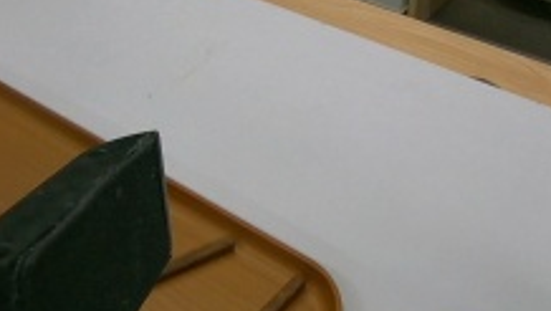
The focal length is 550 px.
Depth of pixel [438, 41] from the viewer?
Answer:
496 millimeters.
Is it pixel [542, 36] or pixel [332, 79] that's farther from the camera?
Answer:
Pixel [542, 36].
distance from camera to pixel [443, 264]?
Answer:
290 millimeters.
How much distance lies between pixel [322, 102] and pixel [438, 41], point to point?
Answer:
167 millimeters.
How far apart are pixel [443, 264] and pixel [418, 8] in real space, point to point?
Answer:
1429 millimeters.
